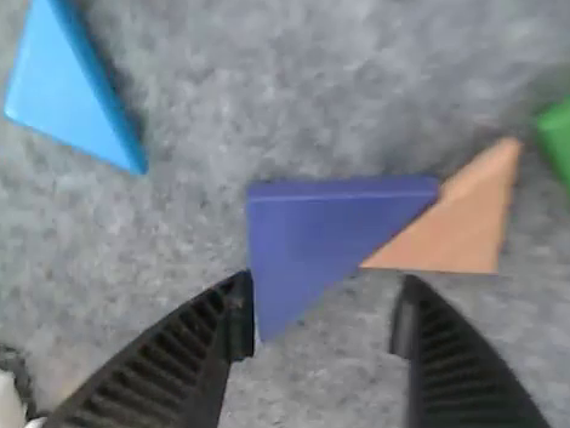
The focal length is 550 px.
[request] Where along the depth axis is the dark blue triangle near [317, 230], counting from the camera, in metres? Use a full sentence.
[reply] The range from the camera to the dark blue triangle near [317, 230] is 0.141 m.
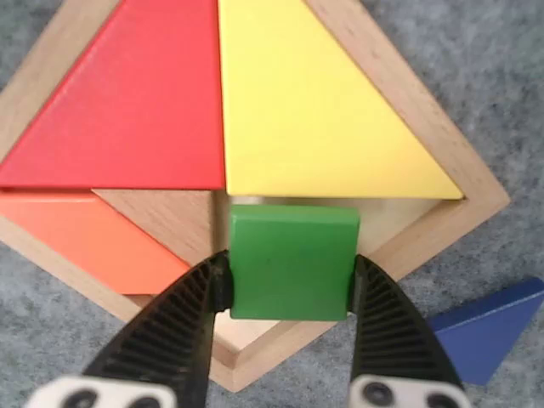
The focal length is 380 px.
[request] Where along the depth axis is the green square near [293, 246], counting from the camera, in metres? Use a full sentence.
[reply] The range from the camera to the green square near [293, 246] is 0.112 m.
